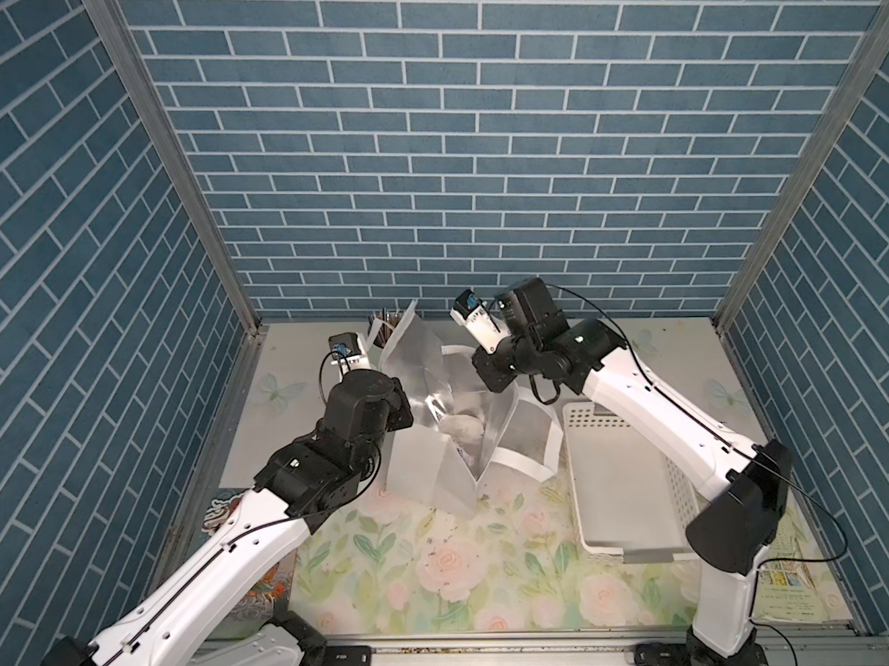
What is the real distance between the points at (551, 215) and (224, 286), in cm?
76.3
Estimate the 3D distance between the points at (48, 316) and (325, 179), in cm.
52.1
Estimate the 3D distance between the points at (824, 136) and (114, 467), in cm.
134.3
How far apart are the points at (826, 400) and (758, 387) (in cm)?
22.0
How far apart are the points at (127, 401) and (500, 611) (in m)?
0.71
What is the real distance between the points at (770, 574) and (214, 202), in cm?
126.2
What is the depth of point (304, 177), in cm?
98.1
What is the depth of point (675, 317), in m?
1.27
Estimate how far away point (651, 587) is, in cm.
83.7
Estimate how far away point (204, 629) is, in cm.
43.0
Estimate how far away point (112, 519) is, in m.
0.78
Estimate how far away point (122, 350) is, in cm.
79.5
